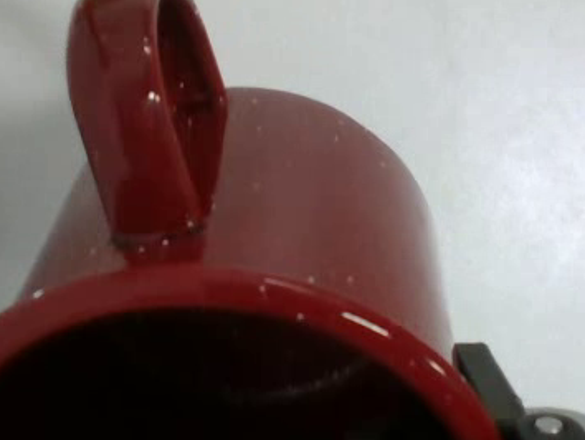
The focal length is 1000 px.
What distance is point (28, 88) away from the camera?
0.284 metres

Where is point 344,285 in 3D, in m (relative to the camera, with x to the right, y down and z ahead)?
(0.007, 0.009, 0.135)

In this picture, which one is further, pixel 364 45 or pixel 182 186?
pixel 364 45

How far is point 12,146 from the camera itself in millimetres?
286

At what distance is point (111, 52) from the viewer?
13.4 cm

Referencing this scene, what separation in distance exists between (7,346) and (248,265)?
1.34 inches

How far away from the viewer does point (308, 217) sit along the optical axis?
15.2 cm

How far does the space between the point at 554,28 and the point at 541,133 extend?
30 millimetres

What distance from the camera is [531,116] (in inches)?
11.81

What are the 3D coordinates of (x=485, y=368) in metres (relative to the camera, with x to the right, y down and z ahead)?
(0.035, 0.027, 0.179)

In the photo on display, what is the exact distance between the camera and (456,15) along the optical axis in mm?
294

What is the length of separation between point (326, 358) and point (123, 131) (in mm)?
117

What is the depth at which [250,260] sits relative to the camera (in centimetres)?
13.3

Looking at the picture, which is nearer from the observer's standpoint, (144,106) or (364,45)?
(144,106)

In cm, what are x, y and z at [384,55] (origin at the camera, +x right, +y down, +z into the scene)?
(2.7, -4.8, 29.4)

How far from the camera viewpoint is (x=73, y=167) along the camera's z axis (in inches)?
11.35

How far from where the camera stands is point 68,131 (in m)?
0.287

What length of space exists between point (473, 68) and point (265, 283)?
0.185 m

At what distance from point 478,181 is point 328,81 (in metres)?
0.054

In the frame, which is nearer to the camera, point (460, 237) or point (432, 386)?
point (432, 386)
